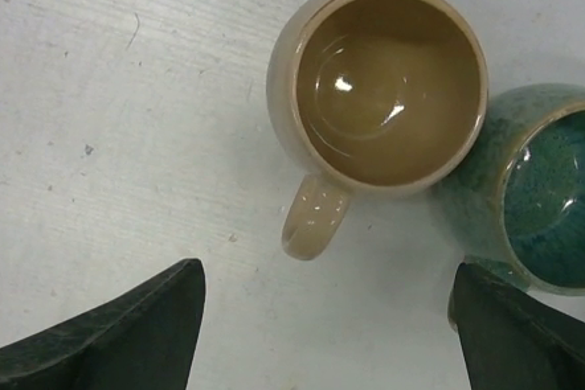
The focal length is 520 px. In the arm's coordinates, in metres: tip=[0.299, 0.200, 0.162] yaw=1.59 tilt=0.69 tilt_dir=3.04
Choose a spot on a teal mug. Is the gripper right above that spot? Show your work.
Teal mug: pixel (580, 188)
Where the gripper would land: (315, 213)
Gap right in the image ~ 0.160 m
Gap up in the image ~ 0.001 m
Image right, in the arm's axes = (cos(yaw), sin(yaw)) = (cos(1.59), sin(1.59)) = (-0.019, 1.000)
Image up, in the arm's axes = (-sin(yaw), cos(yaw)) = (-1.000, -0.019)
Move = gap right * image right + gap up * image up = 0.160 * (-0.019, 1.000) + 0.001 * (-1.000, -0.019) = (-0.004, 0.160) m
Target = tip + move = (0.299, 0.200) + (-0.004, 0.160) = (0.295, 0.360) m
Length of the move = sqrt((-0.004)**2 + 0.160**2) = 0.160 m
Lined up (within 0.02 m)? 0.160 >= 0.02, so no
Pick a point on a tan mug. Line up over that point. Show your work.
Tan mug: pixel (380, 89)
Where the gripper would land: (315, 213)
Gap right in the image ~ 0.039 m
Gap up in the image ~ 0.056 m
Image right, in the arm's axes = (cos(yaw), sin(yaw)) = (cos(1.59), sin(1.59)) = (-0.019, 1.000)
Image up, in the arm's axes = (-sin(yaw), cos(yaw)) = (-1.000, -0.019)
Move = gap right * image right + gap up * image up = 0.039 * (-0.019, 1.000) + 0.056 * (-1.000, -0.019) = (-0.057, 0.038) m
Target = tip + move = (0.299, 0.200) + (-0.057, 0.038) = (0.242, 0.238) m
Length of the move = sqrt((-0.057)**2 + 0.038**2) = 0.069 m
Lined up before moving (within 0.02 m)? 0.069 >= 0.02, so no
